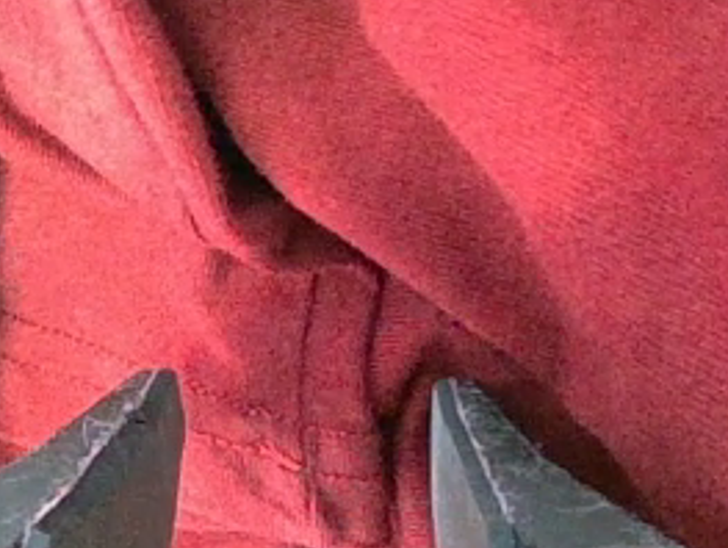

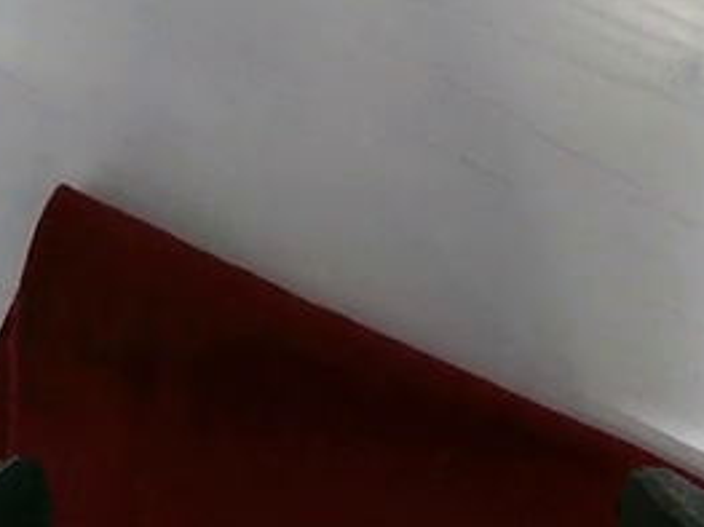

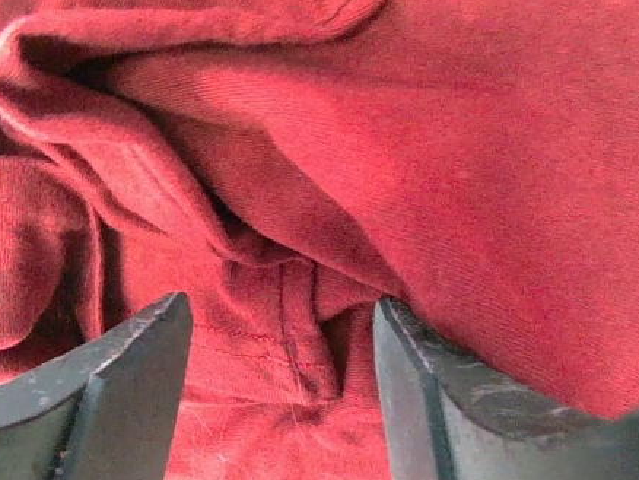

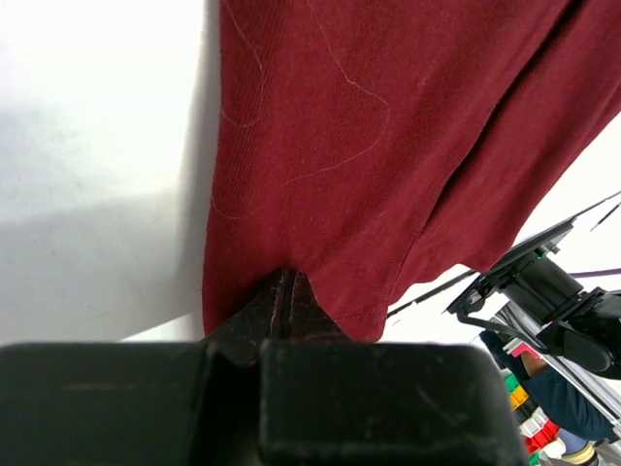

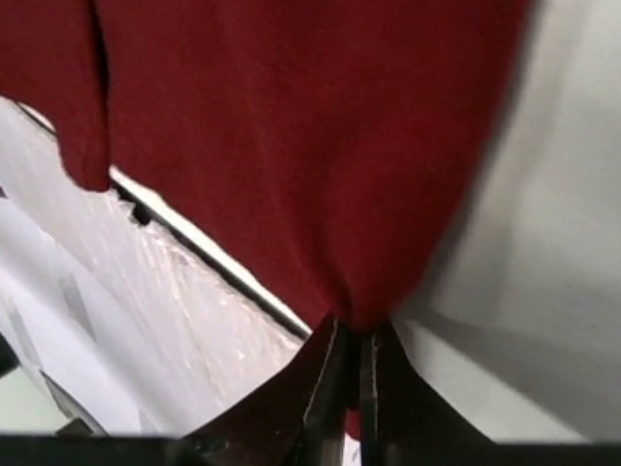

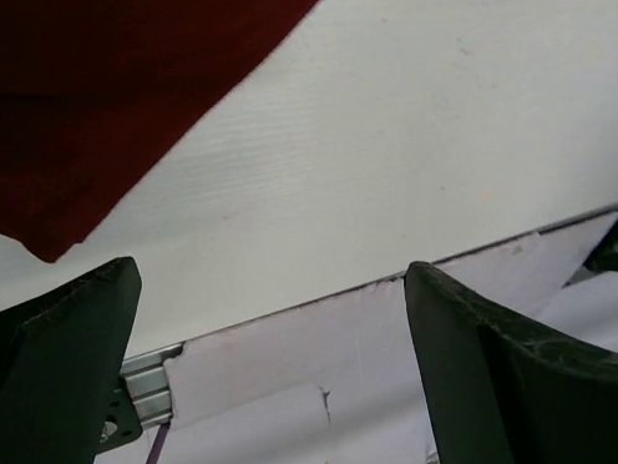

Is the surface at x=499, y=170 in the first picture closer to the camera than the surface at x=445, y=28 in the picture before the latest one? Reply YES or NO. NO
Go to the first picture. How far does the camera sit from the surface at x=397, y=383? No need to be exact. 15 cm
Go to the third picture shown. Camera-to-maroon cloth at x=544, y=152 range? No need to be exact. 12 cm
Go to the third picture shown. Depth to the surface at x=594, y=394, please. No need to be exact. 13 cm
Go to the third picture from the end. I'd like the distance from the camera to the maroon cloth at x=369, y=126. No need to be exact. 12 cm
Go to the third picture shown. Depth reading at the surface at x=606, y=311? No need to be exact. 13 cm
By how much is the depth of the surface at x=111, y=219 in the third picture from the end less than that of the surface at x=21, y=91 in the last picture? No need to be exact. 7 cm
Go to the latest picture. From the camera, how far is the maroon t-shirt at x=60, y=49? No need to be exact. 14 cm
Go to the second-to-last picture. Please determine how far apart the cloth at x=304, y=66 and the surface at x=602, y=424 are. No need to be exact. 9 cm
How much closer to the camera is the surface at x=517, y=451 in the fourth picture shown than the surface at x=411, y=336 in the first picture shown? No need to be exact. 12 cm
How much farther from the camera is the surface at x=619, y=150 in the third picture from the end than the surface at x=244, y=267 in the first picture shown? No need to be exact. 18 cm
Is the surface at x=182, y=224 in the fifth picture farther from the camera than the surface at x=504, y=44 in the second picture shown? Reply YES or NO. YES
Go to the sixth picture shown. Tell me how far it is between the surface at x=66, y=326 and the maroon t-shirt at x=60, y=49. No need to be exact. 9 cm
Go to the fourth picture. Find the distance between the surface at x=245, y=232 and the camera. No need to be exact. 12 cm
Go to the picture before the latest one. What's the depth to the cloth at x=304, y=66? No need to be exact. 12 cm
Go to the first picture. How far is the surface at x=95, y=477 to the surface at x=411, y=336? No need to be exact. 5 cm
